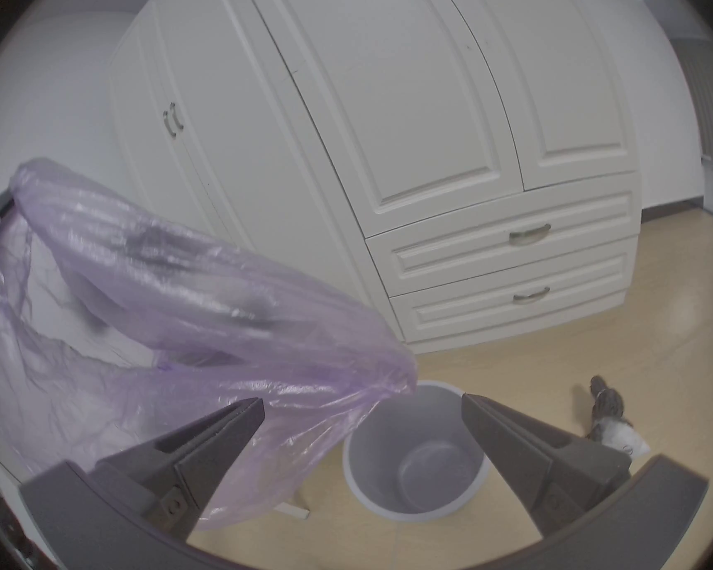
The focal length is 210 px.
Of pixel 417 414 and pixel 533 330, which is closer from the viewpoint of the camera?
pixel 417 414

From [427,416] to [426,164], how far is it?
1.732 feet

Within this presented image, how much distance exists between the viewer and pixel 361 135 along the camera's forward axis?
0.415m

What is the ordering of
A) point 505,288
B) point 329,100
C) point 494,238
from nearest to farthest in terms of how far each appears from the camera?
point 329,100, point 494,238, point 505,288

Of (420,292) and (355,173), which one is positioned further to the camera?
(420,292)

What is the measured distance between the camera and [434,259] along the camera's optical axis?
1.713 ft

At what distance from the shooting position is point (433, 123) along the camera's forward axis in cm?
37.1

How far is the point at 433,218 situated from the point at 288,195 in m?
0.363

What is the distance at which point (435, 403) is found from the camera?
359mm

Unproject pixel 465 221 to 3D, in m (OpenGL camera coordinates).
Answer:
(0.251, 0.148, -0.456)

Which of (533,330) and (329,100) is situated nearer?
(329,100)

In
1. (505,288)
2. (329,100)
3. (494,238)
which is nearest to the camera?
(329,100)

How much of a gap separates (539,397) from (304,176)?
80.6 centimetres

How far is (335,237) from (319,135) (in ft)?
0.822

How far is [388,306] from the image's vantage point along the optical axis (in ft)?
2.058

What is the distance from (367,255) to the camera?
561mm

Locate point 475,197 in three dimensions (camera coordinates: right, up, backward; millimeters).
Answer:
(265, 198, -426)

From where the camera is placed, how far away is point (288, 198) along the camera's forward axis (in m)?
0.525

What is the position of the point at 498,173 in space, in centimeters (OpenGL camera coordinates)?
(30.9, 24.6, -38.7)

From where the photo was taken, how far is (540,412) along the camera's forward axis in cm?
36.5

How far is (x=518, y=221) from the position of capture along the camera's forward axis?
421 millimetres

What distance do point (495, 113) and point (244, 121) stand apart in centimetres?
58.3

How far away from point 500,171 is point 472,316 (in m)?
0.394
